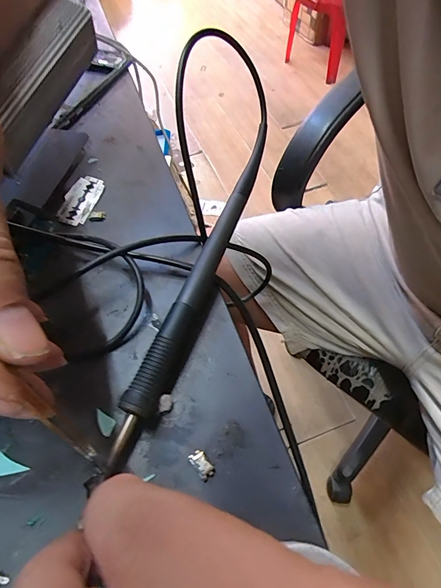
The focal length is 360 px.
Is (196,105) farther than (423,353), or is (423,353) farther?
(196,105)

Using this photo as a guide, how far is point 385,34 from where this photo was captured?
0.22 metres

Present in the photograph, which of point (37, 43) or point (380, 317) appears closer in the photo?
point (37, 43)

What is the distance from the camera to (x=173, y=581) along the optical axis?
0.200 feet

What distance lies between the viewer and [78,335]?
0.18 metres

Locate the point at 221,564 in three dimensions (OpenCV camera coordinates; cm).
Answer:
(0.0, 4.7, 6.2)

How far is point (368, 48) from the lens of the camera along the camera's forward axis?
219 mm

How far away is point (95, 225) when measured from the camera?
23.3 centimetres

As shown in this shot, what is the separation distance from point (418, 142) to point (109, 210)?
19.5 centimetres

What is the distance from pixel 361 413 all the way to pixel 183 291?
0.88 meters

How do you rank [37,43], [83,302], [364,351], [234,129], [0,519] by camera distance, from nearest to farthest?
[0,519], [83,302], [37,43], [364,351], [234,129]

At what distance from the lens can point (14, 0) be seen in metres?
0.20

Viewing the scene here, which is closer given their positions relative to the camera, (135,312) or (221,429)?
(221,429)

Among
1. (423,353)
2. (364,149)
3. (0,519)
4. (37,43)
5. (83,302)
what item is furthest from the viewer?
(364,149)

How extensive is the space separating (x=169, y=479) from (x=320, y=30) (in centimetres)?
248.7

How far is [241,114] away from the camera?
1.64m

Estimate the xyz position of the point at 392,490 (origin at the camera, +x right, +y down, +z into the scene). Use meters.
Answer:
(0.396, 0.455, 0.841)

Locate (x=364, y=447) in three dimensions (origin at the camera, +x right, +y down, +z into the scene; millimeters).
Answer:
(314, 334, 791)

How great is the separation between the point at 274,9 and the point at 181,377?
2801mm

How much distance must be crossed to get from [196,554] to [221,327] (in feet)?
0.42

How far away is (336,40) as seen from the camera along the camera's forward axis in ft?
5.40

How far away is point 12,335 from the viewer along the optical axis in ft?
0.34

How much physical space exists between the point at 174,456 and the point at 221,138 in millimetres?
1602
